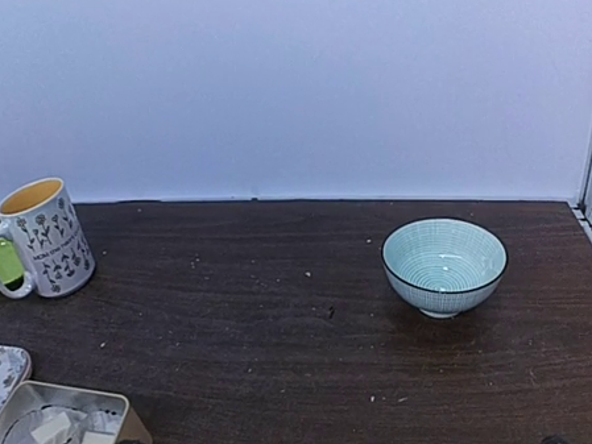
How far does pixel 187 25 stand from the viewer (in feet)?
1.774

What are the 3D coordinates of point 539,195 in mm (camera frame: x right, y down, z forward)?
(340, -39, 562)

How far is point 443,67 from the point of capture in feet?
1.656

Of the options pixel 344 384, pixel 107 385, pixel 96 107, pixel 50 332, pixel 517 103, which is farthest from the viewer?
pixel 96 107

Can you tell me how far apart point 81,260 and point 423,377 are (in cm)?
39.6

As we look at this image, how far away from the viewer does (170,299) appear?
45.9cm

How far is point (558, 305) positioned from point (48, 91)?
76.4 cm

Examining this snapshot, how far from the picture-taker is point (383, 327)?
388 millimetres

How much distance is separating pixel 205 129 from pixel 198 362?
0.352 metres

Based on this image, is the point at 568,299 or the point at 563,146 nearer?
the point at 568,299

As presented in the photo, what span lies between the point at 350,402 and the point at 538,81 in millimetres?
440

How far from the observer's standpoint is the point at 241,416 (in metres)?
0.324

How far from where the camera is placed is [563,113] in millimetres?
496

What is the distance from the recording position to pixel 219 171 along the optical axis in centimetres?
64.7

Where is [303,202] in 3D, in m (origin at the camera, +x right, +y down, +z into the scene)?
(0.011, -0.027, 0.606)

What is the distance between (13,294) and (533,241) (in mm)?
601

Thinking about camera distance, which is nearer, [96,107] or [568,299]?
[568,299]

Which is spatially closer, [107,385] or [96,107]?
[107,385]

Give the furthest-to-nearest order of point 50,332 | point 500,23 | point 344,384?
point 500,23 > point 50,332 > point 344,384

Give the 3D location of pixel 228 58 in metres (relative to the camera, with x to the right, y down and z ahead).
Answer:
(-0.090, -0.213, 0.555)

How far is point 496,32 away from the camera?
1.529ft

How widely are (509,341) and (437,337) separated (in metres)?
0.065

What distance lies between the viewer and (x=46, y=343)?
0.416 metres
